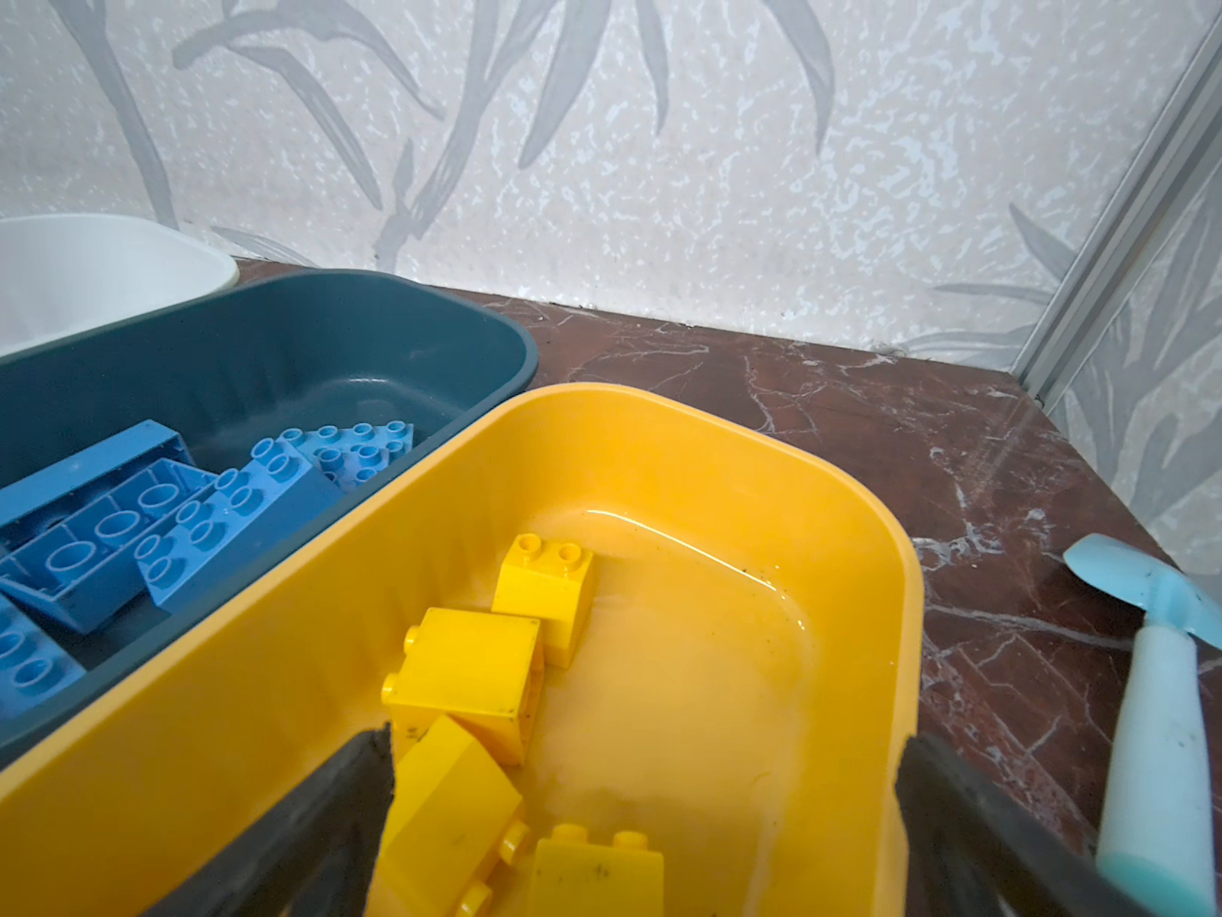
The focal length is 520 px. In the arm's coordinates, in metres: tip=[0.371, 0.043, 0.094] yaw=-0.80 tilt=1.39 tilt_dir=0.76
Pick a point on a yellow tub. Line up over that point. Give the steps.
Yellow tub: pixel (725, 724)
Spot straight below the gripper: (610, 861)
Offset right in the image ≈ 0.042 m
Offset up in the image ≈ 0.050 m
Image right, in the arm's axes = (cos(yaw), sin(yaw)) = (cos(-0.80), sin(-0.80)) = (0.697, -0.717)
Image up, in the arm's axes = (-sin(yaw), cos(yaw)) = (0.717, 0.697)
Move = offset right × image right + offset up × image up = 0.042 × (0.697, -0.717) + 0.050 × (0.717, 0.697) = (0.065, 0.005) m
Target = tip + move = (0.371, 0.043) + (0.065, 0.005) = (0.436, 0.048) m
Distance to move = √(0.065² + 0.005²) = 0.065 m
Lined up before the move (within 0.02 m)? 0.065 ≥ 0.02, so no
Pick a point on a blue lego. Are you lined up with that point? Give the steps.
Blue lego: pixel (261, 501)
Spot straight below the gripper: (610, 861)
Offset right in the image ≈ -0.135 m
Offset up in the image ≈ 0.103 m
Image right, in the arm's axes = (cos(yaw), sin(yaw)) = (cos(-0.80), sin(-0.80)) = (0.697, -0.717)
Image up, in the arm's axes = (-sin(yaw), cos(yaw)) = (0.717, 0.697)
Move = offset right × image right + offset up × image up = -0.135 × (0.697, -0.717) + 0.103 × (0.717, 0.697) = (-0.020, 0.169) m
Target = tip + move = (0.371, 0.043) + (-0.020, 0.169) = (0.351, 0.212) m
Distance to move = √((-0.020)² + 0.169²) = 0.170 m
Lined up (within 0.02 m)? 0.170 ≥ 0.02, so no
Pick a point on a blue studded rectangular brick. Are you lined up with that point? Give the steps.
Blue studded rectangular brick: pixel (72, 575)
Spot straight below the gripper: (610, 861)
Offset right in the image ≈ -0.186 m
Offset up in the image ≈ 0.076 m
Image right, in the arm's axes = (cos(yaw), sin(yaw)) = (cos(-0.80), sin(-0.80)) = (0.697, -0.717)
Image up, in the arm's axes = (-sin(yaw), cos(yaw)) = (0.717, 0.697)
Move = offset right × image right + offset up × image up = -0.186 × (0.697, -0.717) + 0.076 × (0.717, 0.697) = (-0.075, 0.186) m
Target = tip + move = (0.371, 0.043) + (-0.075, 0.186) = (0.296, 0.229) m
Distance to move = √((-0.075)² + 0.186²) = 0.201 m
Lined up (within 0.02 m)? 0.201 ≥ 0.02, so no
